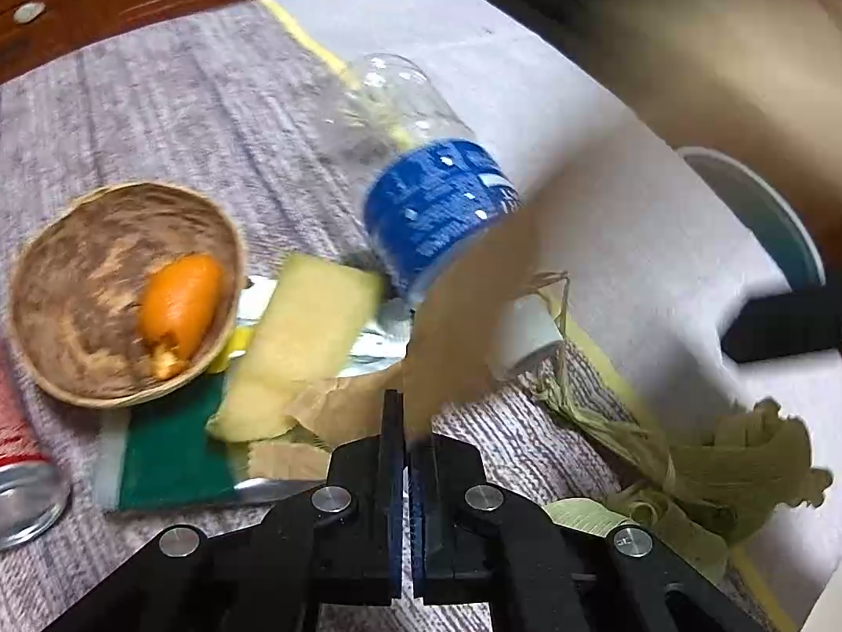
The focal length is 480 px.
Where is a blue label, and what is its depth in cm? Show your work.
Position in the image: (442, 190)
Edge pixels: (380, 256), (487, 153)
Size in pixels = sqrt((487 - 380)**2 + (256 - 153)**2) = 149 px
Real size ~ 5.9 cm
Depth = focal length * real size / size in pixels = 480 * 5.9 / 149 = 19.0 cm
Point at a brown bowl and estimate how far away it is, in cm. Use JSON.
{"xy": [81, 275], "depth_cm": 17.0}
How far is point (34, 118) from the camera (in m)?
0.26
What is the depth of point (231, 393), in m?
0.16
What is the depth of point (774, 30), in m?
0.47
